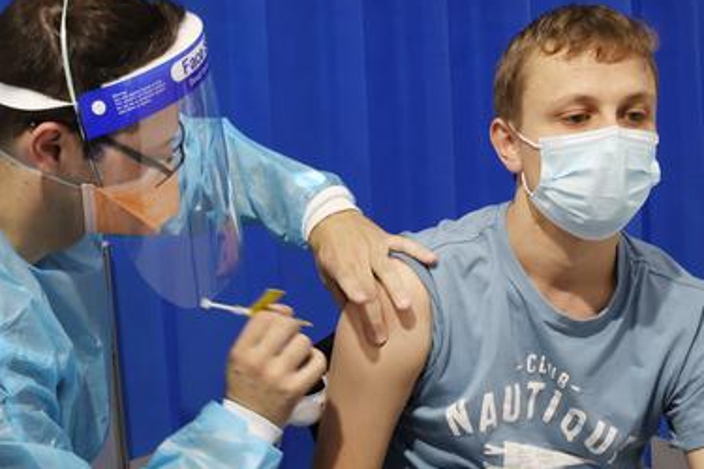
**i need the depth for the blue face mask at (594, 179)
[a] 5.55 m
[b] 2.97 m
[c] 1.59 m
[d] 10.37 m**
c

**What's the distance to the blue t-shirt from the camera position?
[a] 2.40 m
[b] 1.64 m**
b

